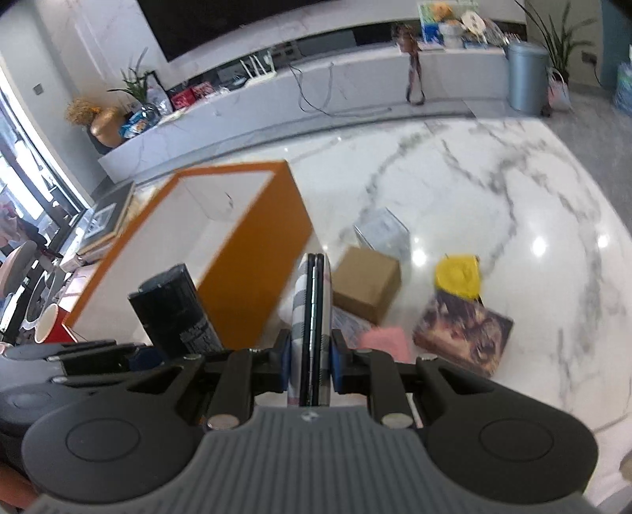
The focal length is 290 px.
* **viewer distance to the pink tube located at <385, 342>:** 9 inches
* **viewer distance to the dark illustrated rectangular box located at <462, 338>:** 9 inches
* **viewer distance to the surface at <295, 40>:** 56 inches
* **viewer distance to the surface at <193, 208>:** 18 inches
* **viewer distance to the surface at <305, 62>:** 59 inches
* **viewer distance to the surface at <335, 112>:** 61 inches
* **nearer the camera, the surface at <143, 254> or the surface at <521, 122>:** the surface at <143, 254>
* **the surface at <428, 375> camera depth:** 3 inches
